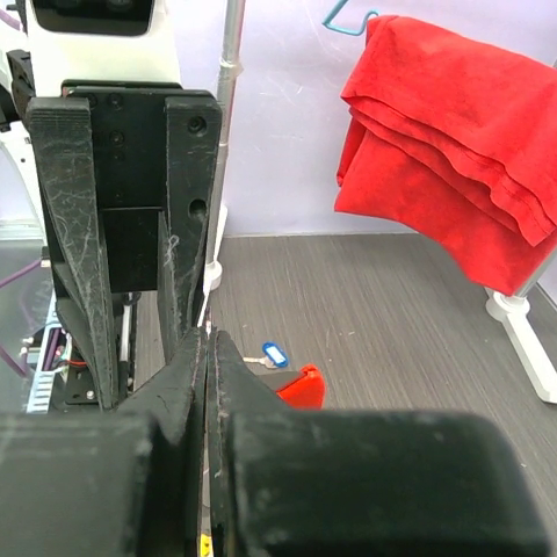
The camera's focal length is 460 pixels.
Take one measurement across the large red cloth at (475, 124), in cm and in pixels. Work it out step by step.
Physical span ≈ 25.3 cm
Opposite edges: (432, 238), (504, 50)
Span in pixels = √((504 - 432)² + (238 - 50)²) = 201 px
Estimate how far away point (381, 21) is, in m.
0.55
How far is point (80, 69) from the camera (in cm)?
18.1
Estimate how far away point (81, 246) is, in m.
0.17
